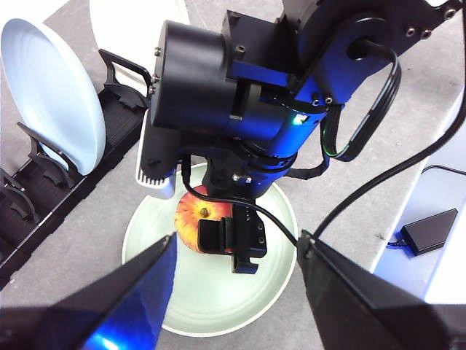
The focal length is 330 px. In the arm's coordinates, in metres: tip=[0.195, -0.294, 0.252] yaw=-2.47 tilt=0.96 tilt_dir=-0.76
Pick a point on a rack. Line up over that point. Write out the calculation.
Rack: at (44, 197)
Where the gripper would land: (284, 336)
Error right in the image ≈ -0.308 m
Error up in the image ≈ 0.175 m
Image right, in the arm's axes = (cos(yaw), sin(yaw)) = (cos(-2.47), sin(-2.47)) = (-0.783, -0.622)
Image up, in the arm's axes = (-sin(yaw), cos(yaw)) = (0.622, -0.783)
Move = error right · image right + error up · image up = -0.308 · (-0.783, -0.622) + 0.175 · (0.622, -0.783) = (0.350, 0.055) m
Goal = tip + move = (0.195, -0.294) + (0.350, 0.055) = (0.545, -0.239) m
Length of the move = √(0.350² + 0.055²) = 0.354 m
Lined up already (within 0.02 m)? 0.354 ≥ 0.02, so no
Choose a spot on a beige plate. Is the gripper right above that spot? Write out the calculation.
Beige plate: at (138, 22)
Where the gripper would land: (284, 336)
Error right in the image ≈ -0.168 m
Error up in the image ≈ 0.398 m
Image right, in the arm's axes = (cos(yaw), sin(yaw)) = (cos(-2.47), sin(-2.47)) = (-0.783, -0.622)
Image up, in the arm's axes = (-sin(yaw), cos(yaw)) = (0.622, -0.783)
Move = error right · image right + error up · image up = -0.168 · (-0.783, -0.622) + 0.398 · (0.622, -0.783) = (0.379, -0.207) m
Goal = tip + move = (0.195, -0.294) + (0.379, -0.207) = (0.574, -0.501) m
Length of the move = √(0.379² + (-0.207)²) = 0.432 m
Lined up (within 0.02 m)? 0.432 ≥ 0.02, so no
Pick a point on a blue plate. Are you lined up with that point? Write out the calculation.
Blue plate: at (50, 94)
Where the gripper would land: (284, 336)
Error right in the image ≈ -0.281 m
Error up in the image ≈ 0.287 m
Image right, in the arm's axes = (cos(yaw), sin(yaw)) = (cos(-2.47), sin(-2.47)) = (-0.783, -0.622)
Image up, in the arm's axes = (-sin(yaw), cos(yaw)) = (0.622, -0.783)
Move = error right · image right + error up · image up = -0.281 · (-0.783, -0.622) + 0.287 · (0.622, -0.783) = (0.399, -0.050) m
Goal = tip + move = (0.195, -0.294) + (0.399, -0.050) = (0.594, -0.344) m
Length of the move = √(0.399² + (-0.050)²) = 0.402 m
Lined up (within 0.02 m)? 0.402 ≥ 0.02, so no
